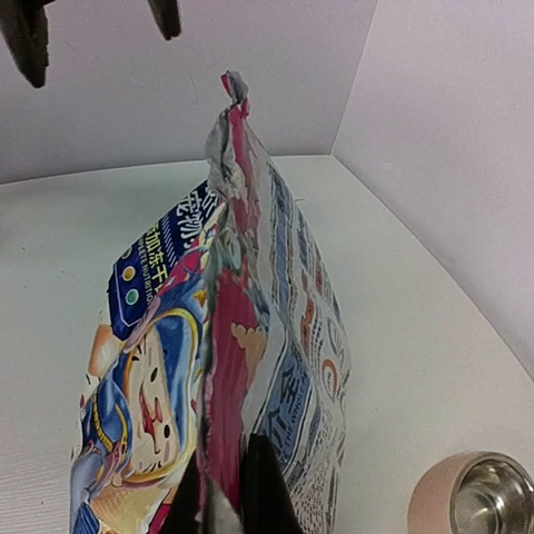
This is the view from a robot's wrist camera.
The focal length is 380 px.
Operator: how far ahead along the gripper direction is the pouch @ (276, 335)
(in cm) Number only.
Robot: 5.2
Operator: Teleop check: in the wrist view, should I jog up or down to line up with the pouch @ (276, 335), and how far? (in cm)
Robot: 0.4 up
Operator: Figure out whether the pouch @ (276, 335) lies left or right of the hand.
Robot: right
